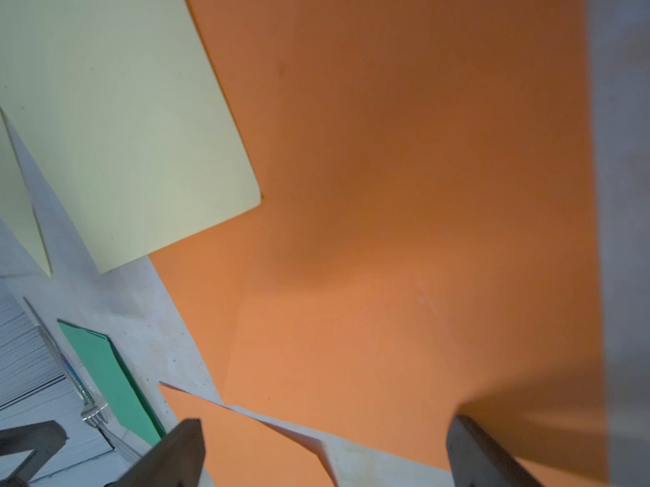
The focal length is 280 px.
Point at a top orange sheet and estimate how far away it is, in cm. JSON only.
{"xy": [396, 297], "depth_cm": 8.5}
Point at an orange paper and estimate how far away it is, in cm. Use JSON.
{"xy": [257, 465], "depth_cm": 21.1}
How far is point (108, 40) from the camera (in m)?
0.102
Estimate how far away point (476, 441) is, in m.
0.078
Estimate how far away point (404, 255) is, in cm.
7.8
